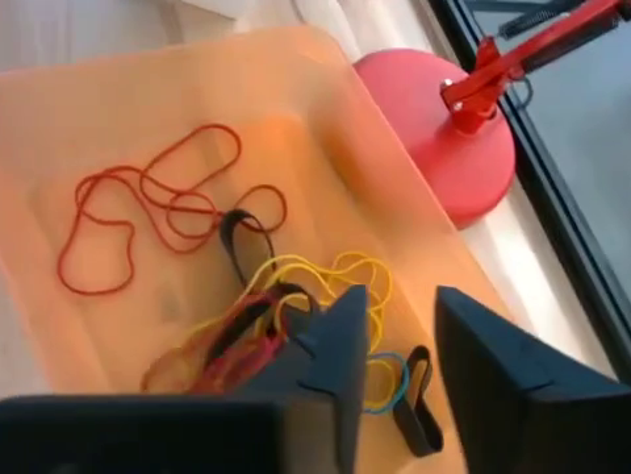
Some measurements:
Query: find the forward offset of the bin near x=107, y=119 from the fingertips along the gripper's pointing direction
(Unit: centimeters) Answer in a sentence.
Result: Along the gripper's pointing direction, the bin near x=107, y=119 lies ahead of the fingertips by 13.3 cm.
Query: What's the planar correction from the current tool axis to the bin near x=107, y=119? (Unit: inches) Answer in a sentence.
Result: The alignment correction needed for the bin near x=107, y=119 in the end effector's frame is 5.8 in left and 1.3 in up.
